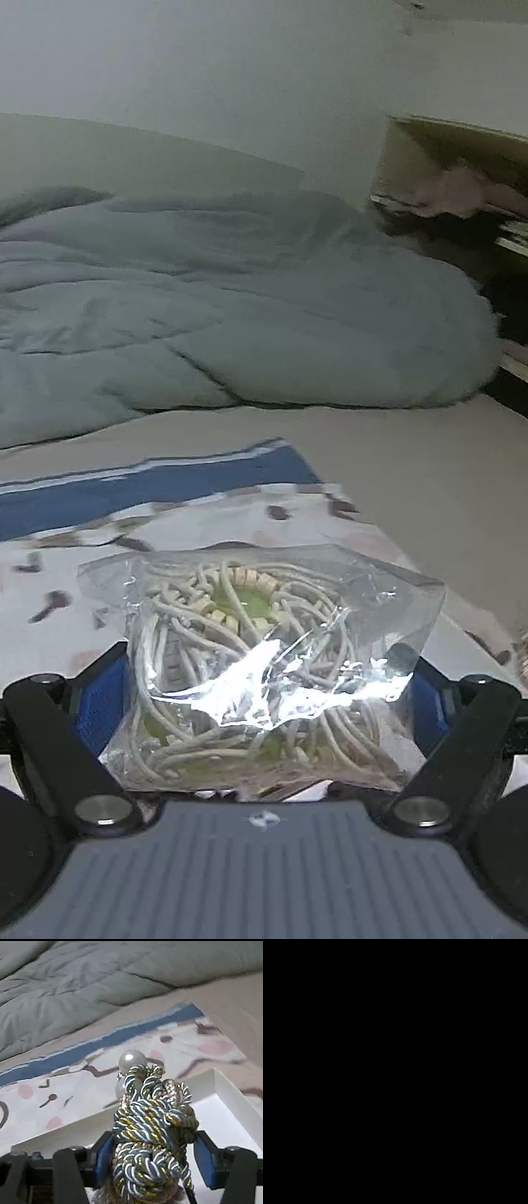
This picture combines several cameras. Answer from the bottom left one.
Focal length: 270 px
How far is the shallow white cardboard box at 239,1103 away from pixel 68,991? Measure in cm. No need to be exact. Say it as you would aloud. fifty-six centimetres
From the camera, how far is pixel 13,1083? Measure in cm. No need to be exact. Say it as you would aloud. fifty-four centimetres
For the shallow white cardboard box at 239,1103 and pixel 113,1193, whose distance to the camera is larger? the shallow white cardboard box at 239,1103
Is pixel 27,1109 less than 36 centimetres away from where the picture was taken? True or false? false
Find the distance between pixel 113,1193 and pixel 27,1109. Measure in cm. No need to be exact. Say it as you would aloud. forty-one centimetres
